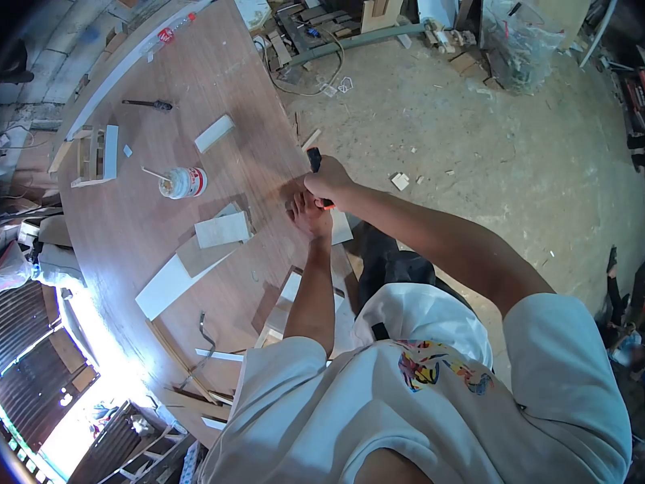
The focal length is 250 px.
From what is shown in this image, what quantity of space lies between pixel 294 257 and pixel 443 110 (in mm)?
1218

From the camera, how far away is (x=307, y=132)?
1.277 metres

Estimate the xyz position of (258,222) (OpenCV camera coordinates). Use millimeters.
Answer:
(-169, -51, 635)

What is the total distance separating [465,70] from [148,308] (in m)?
2.032

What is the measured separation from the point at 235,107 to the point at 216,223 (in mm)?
318

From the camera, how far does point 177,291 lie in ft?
2.248

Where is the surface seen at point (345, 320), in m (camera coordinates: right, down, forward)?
(0.063, 0.215, 0.658)

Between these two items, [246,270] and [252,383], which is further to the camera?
[246,270]

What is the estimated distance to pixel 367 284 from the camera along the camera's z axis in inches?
21.23

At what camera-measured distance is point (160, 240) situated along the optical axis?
69.3cm

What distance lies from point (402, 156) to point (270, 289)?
1.026m

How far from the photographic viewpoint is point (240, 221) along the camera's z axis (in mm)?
587

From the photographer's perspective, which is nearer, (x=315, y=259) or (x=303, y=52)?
(x=315, y=259)

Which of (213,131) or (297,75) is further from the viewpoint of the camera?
(297,75)

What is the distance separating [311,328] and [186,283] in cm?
51.3

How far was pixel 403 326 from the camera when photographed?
1.418 ft

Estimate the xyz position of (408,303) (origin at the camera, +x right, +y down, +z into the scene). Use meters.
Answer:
(0.169, 0.121, 0.461)

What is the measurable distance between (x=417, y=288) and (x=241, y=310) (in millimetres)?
507

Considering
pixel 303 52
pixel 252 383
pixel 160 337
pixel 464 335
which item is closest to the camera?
pixel 252 383

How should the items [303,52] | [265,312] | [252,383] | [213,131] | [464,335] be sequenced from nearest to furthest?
[252,383] < [464,335] < [213,131] < [265,312] < [303,52]

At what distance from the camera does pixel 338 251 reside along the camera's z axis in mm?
630

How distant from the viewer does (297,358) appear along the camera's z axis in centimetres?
28.6

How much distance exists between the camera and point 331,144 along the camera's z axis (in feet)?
4.192
